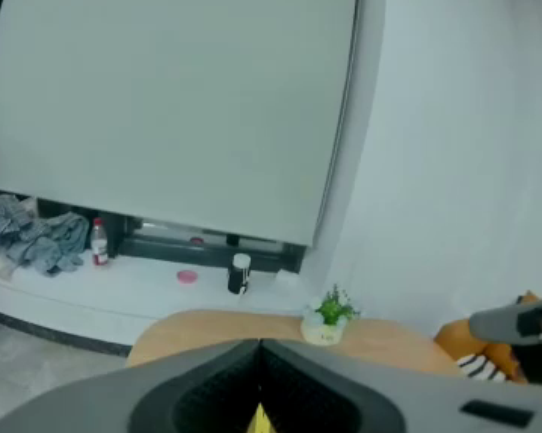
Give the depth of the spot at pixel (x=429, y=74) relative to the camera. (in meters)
0.70 meters, roughly.

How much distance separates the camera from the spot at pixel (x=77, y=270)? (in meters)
0.74 meters, roughly.

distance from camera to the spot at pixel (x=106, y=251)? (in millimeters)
Depth: 799 millimeters.

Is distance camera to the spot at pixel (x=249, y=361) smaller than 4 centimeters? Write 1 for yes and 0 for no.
0

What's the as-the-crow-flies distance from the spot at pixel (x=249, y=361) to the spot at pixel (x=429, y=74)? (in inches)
Around 42 inches.

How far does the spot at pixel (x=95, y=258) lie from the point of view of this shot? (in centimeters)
I'd say 77 centimeters.

